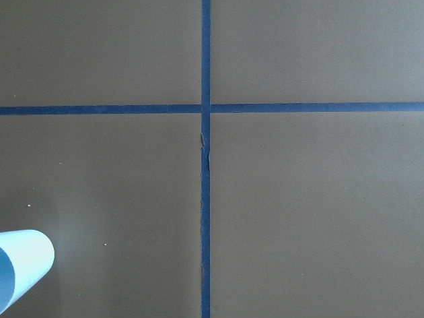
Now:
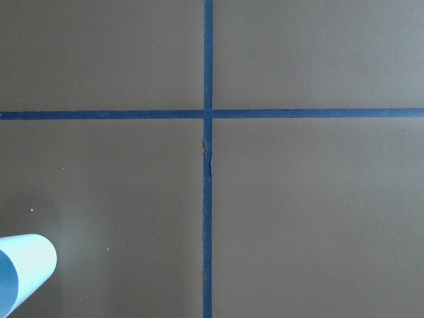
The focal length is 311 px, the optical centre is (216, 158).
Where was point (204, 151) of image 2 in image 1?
[202, 145]
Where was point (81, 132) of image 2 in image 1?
[78, 127]
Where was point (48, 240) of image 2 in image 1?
[45, 235]
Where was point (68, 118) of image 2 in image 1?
[65, 113]
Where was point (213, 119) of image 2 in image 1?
[211, 114]
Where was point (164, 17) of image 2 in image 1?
[161, 10]
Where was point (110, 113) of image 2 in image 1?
[107, 108]
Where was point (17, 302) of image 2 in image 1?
[13, 298]
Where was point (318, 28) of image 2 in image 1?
[316, 22]
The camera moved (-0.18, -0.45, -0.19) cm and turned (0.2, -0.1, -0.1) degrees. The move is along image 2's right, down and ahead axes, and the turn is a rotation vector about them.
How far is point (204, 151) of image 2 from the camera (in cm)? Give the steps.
Match in image 1: (202, 145)
Lens distortion: small
With the camera's turn undone = (202, 145) rotated by (-0.2, 0.1, 0.1) degrees = (203, 146)
Parallax in y = 146 − 151 = -5 px, too small to triangulate
Depth ≈ 35.9 cm
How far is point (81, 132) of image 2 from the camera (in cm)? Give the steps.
Match in image 1: (78, 127)
Lens distortion: small
With the camera's turn undone = (78, 127) rotated by (-0.2, 0.1, 0.1) degrees = (79, 128)
Parallax in y = 128 − 132 = -4 px, too small to triangulate
Depth ≈ 36.3 cm
